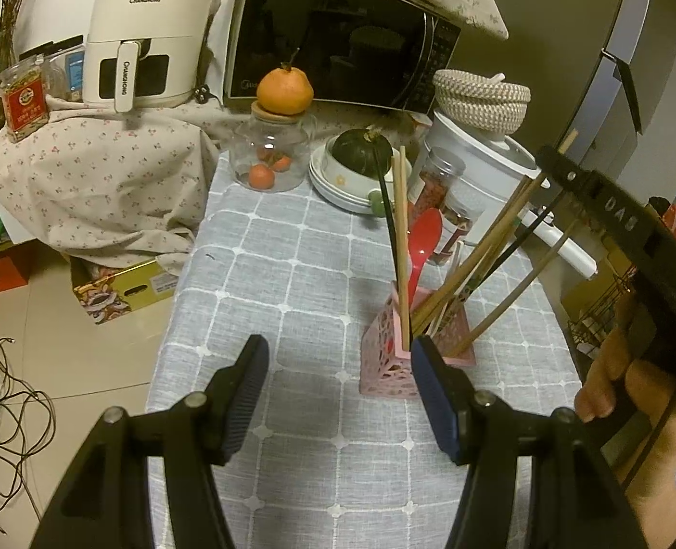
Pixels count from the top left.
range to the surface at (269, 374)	27.3 cm
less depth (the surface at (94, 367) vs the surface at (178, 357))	the surface at (178, 357)
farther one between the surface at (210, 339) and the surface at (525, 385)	the surface at (525, 385)
